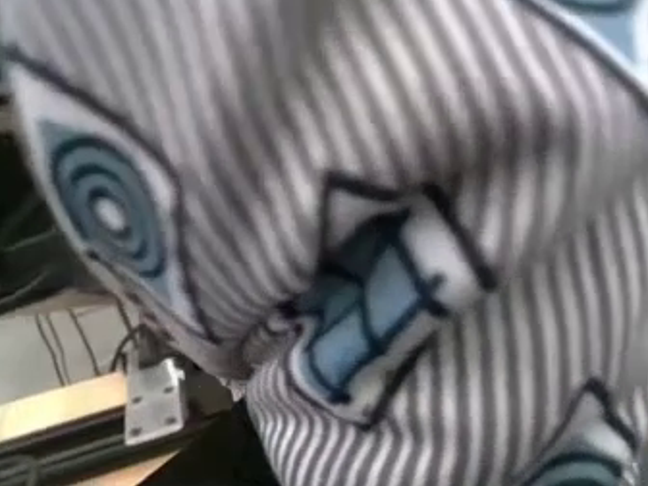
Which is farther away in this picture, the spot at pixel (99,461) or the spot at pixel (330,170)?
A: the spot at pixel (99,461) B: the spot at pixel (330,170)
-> A
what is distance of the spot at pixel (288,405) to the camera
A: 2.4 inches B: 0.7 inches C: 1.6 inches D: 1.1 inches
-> A
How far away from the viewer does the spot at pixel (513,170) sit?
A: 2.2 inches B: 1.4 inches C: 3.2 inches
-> A
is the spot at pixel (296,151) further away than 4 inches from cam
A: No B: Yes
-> A
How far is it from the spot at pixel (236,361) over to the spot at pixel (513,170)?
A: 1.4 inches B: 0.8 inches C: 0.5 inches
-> A
